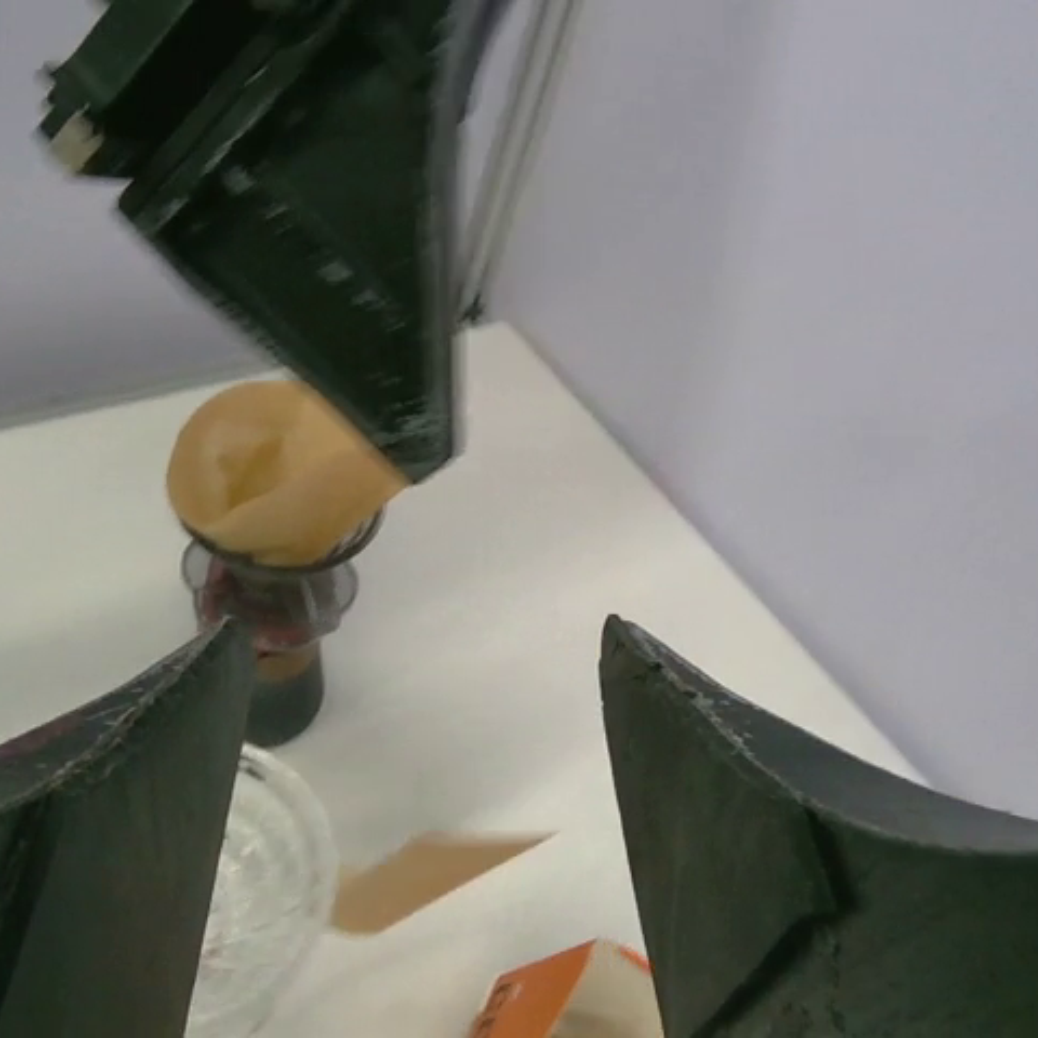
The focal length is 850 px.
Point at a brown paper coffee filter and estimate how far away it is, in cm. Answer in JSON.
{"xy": [297, 496], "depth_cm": 39.2}
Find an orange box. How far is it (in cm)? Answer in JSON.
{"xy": [593, 989], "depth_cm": 38.5}
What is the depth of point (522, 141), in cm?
81.9
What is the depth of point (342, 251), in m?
0.179
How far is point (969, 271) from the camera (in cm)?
54.2
